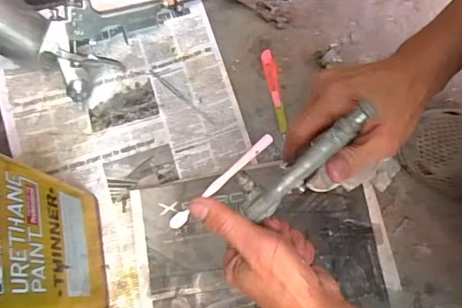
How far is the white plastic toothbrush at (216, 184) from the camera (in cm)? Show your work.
Edges: (170, 227), (271, 135)
Actual size across the view ≈ 18.6 cm
Size in the image = √((271 - 170)² + (227 - 135)²) = 137 px
Focal length ≈ 410 px
Depth = focal length · actual size / size in the image = 410 · 18.6 / 137 = 55.7 cm
